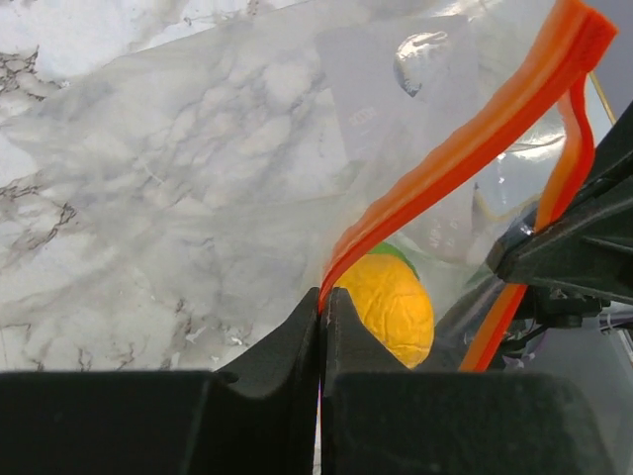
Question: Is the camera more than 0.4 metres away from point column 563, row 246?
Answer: no

